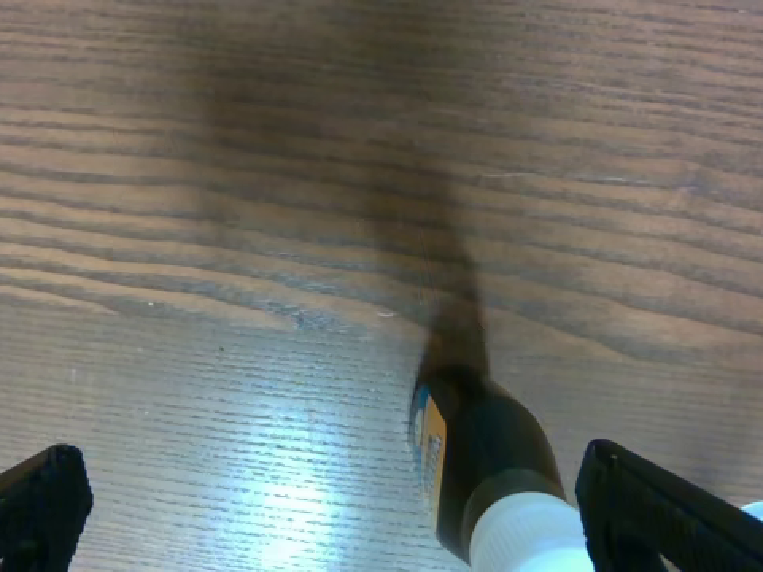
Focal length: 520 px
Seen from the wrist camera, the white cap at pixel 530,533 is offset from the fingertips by 44 mm right.
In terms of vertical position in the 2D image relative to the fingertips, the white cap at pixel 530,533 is further down.
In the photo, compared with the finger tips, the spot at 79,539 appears lower.
